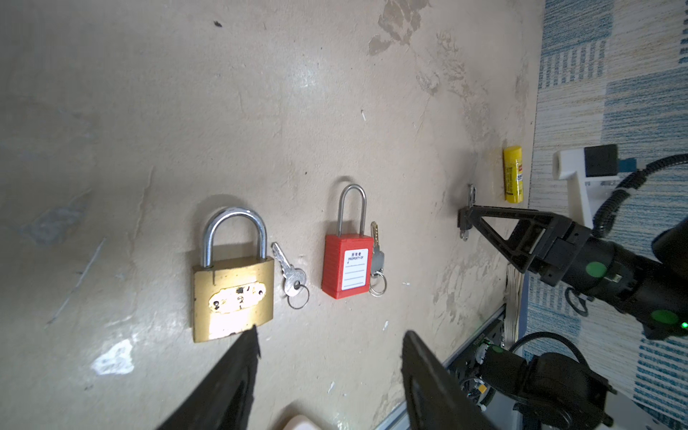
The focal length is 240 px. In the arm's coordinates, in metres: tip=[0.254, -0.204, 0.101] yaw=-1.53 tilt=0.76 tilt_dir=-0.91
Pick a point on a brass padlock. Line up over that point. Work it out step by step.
Brass padlock: pixel (232, 294)
Spot straight below the gripper: (257, 290)
Gap right in the image ≈ -0.015 m
Gap up in the image ≈ 0.002 m
Image right, in the arm's axes = (cos(yaw), sin(yaw)) = (cos(-1.53), sin(-1.53)) = (0.041, -0.999)
Image up, in the arm's axes = (-sin(yaw), cos(yaw)) = (0.999, 0.041)
Move = gap right × image right + gap up × image up = -0.015 × (0.041, -0.999) + 0.002 × (0.999, 0.041) = (0.001, 0.015) m
New position = tip + move = (0.254, -0.204) + (0.001, 0.015) = (0.255, -0.189) m
Length of the move = √(0.001² + 0.015²) = 0.015 m
Lined up already (within 0.02 m)? 0.015 < 0.02, so yes
